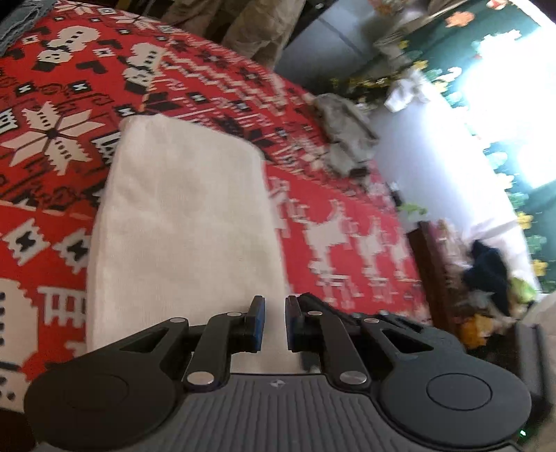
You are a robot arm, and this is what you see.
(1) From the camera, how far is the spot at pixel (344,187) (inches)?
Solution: Close to 16.8 inches.
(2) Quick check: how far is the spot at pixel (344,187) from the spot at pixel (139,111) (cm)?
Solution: They're about 33.6 centimeters apart.
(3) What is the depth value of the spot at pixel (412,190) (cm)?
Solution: It's roughly 117.6 centimeters from the lens.
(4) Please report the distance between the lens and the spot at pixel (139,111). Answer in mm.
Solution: Approximately 217 millimeters.
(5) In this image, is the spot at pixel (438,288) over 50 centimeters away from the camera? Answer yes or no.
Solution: yes
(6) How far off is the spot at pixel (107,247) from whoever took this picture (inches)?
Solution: That's 4.7 inches.
